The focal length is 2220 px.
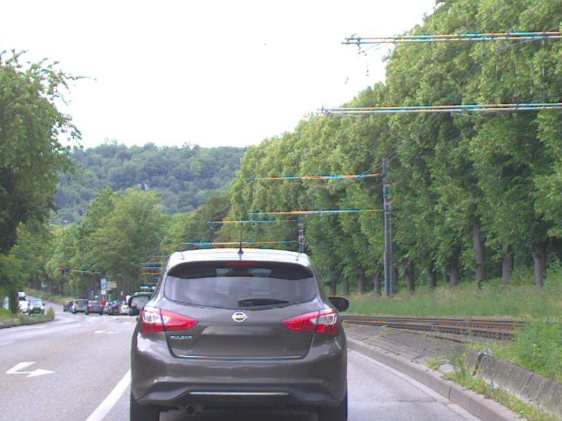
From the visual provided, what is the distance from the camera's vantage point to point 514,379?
794 inches

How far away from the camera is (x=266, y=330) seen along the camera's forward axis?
16995 mm

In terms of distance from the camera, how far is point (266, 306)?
56.4ft

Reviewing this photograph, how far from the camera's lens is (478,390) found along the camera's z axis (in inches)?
896

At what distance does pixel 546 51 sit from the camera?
72.7 metres

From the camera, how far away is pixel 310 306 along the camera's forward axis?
1724 cm

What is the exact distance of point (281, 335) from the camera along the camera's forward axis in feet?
55.7

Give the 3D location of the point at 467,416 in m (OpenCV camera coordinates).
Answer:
(1.74, 1.91, 20.62)

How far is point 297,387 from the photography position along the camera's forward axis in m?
16.9

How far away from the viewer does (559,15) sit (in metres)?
71.1
